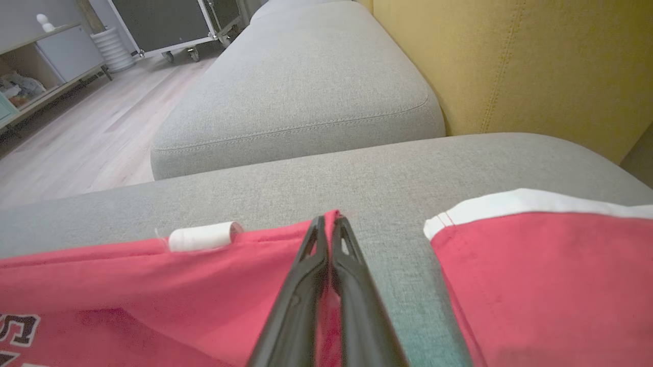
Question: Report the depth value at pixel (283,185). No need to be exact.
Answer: Roughly 25 cm.

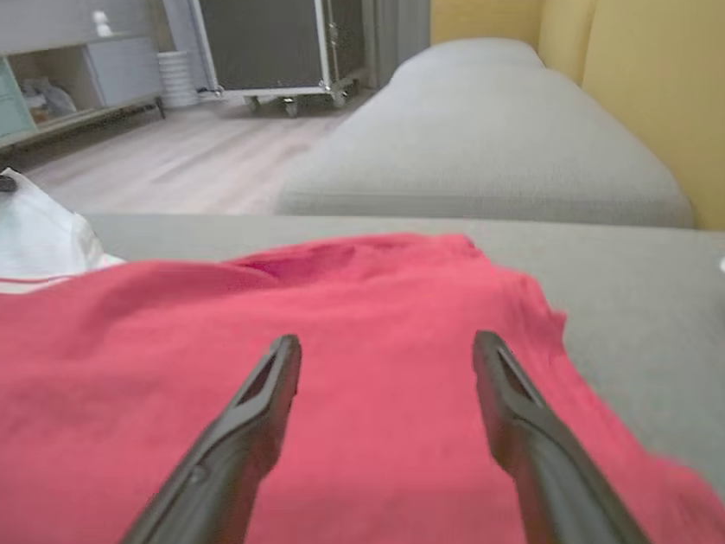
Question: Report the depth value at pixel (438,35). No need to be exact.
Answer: Roughly 251 cm.

